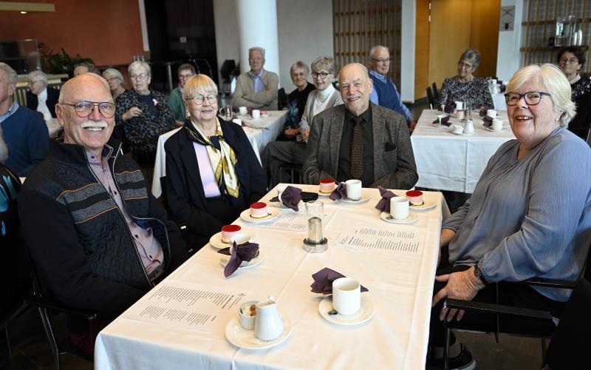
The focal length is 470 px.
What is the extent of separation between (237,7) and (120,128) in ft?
12.8

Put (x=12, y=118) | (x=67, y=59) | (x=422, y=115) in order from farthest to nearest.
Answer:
1. (x=67, y=59)
2. (x=422, y=115)
3. (x=12, y=118)

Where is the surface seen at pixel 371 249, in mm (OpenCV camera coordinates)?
(286, 241, 1773)

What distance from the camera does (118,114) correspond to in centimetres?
471

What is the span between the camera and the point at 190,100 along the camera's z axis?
2766 mm

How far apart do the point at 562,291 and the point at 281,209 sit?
122 centimetres

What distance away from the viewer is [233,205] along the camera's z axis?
2.80 m

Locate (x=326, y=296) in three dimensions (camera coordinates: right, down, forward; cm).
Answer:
(9, 33, 141)

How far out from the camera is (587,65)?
921 cm

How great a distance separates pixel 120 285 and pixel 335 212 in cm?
97

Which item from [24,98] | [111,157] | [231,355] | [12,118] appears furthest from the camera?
[24,98]

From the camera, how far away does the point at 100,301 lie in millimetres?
1716

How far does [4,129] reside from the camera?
3.27 metres

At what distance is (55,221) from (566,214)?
1.83 meters

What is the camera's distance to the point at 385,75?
17.5 ft

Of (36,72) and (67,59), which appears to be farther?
(67,59)

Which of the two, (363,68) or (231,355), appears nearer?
(231,355)

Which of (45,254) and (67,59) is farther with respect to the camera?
(67,59)

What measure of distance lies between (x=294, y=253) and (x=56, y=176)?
0.93 meters

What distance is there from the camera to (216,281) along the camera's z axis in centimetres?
158

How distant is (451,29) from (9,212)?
42.3ft

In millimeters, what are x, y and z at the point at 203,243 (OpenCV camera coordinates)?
(-506, 323, 2588)

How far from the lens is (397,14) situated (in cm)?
1062
